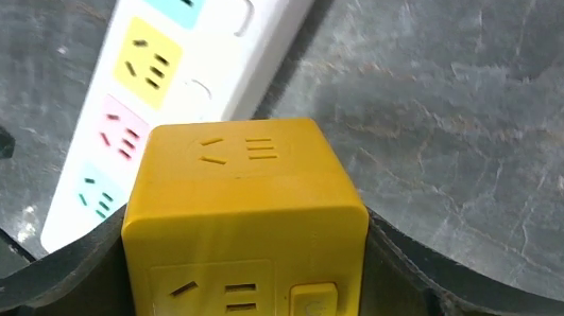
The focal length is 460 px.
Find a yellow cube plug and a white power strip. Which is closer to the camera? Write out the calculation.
Yellow cube plug: pixel (246, 218), depth ~ 10.6 cm
White power strip: pixel (203, 28), depth ~ 19.7 cm
Compare the depths: 10.6 < 19.7
Closer to the camera: yellow cube plug
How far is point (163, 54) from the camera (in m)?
0.209
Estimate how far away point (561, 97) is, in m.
0.167
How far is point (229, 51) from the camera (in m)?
0.194
